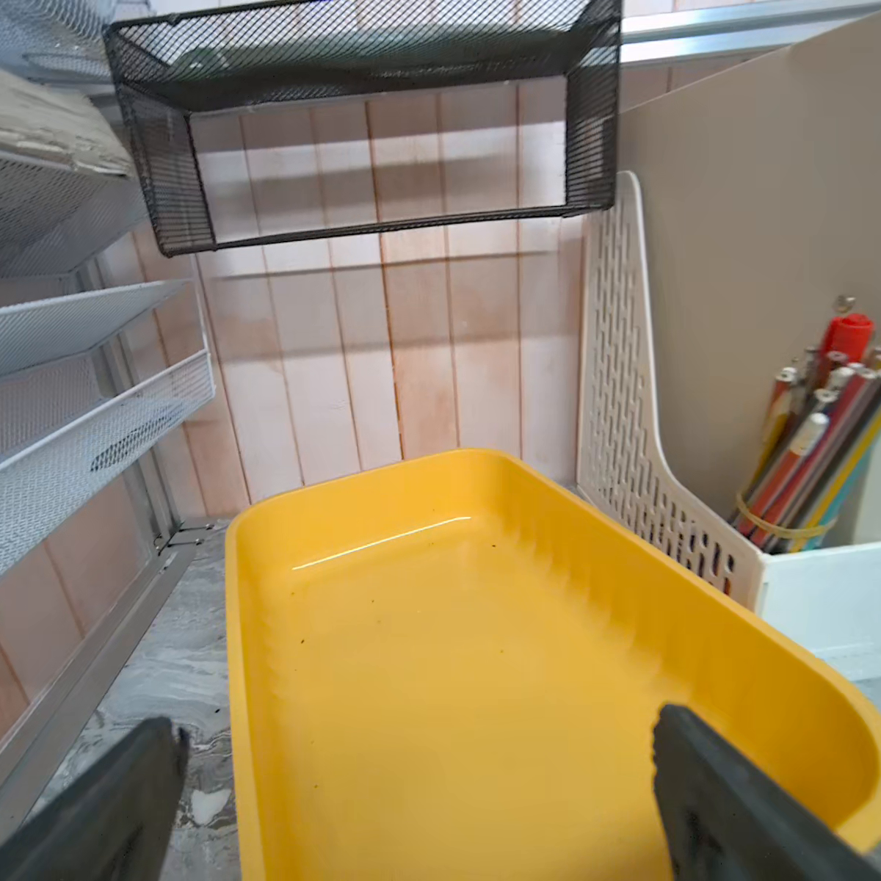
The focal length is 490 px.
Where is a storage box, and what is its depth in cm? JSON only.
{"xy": [446, 611], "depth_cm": 36.6}
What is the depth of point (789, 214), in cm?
25.3
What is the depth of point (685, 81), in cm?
45.2
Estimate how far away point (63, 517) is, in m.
0.284
